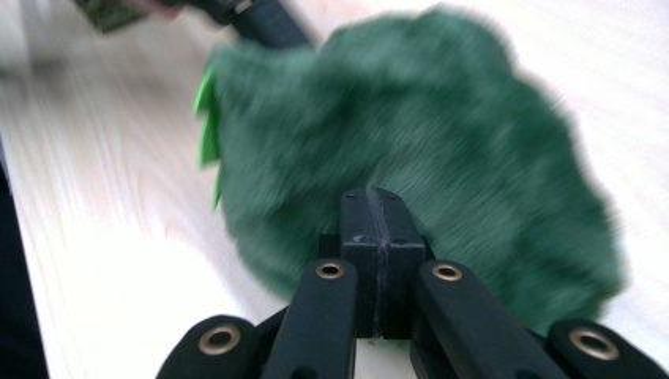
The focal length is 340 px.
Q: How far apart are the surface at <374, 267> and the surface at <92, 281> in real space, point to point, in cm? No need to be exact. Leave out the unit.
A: 16
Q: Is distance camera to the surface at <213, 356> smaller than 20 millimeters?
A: no
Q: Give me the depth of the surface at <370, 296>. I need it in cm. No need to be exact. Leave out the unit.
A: 8
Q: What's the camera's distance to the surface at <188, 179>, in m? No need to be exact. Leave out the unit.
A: 0.19
